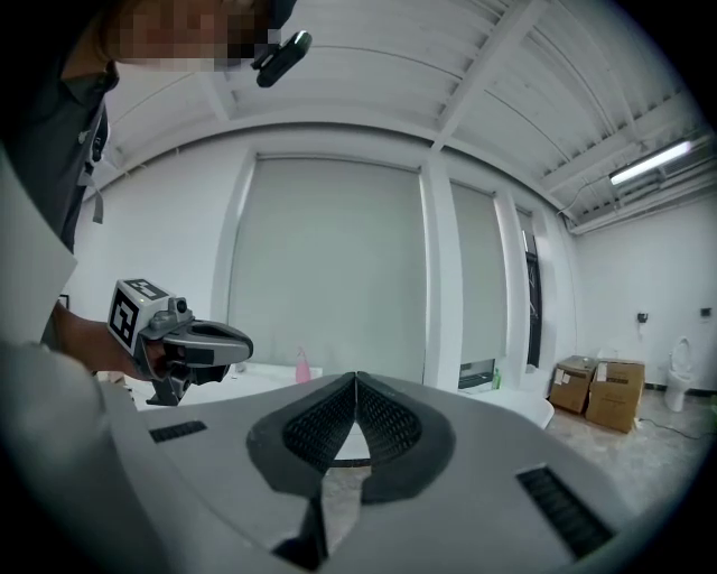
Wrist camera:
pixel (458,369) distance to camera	109.9 cm
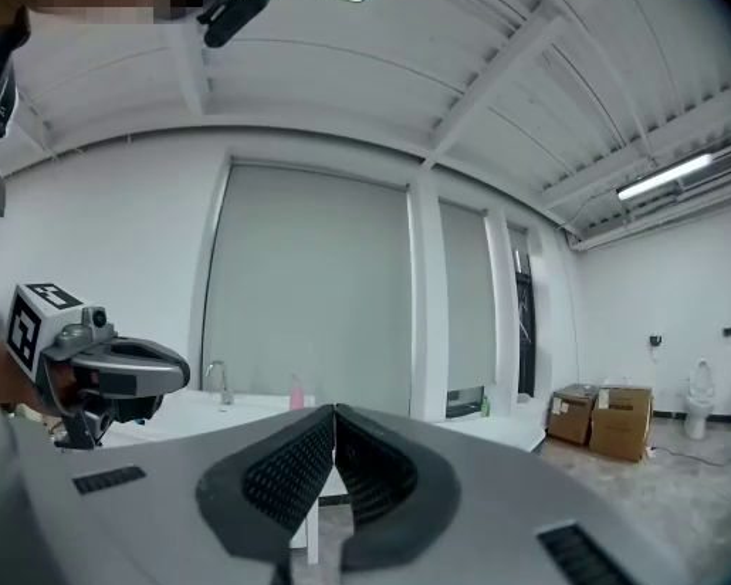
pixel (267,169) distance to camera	147.4 cm
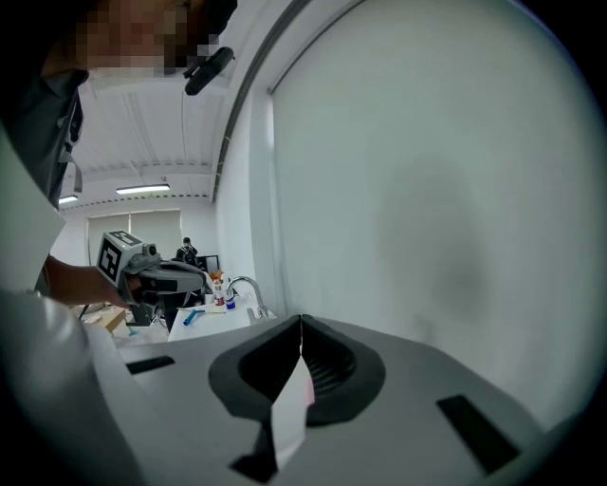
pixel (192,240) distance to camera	352.4 cm
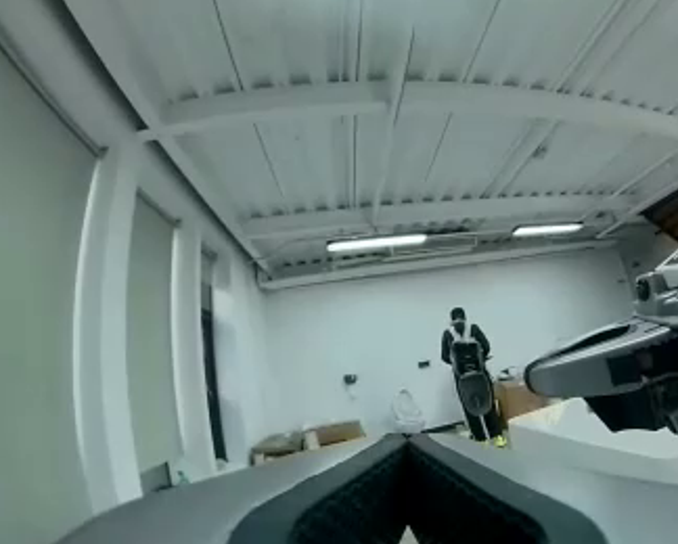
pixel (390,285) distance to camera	455.8 cm
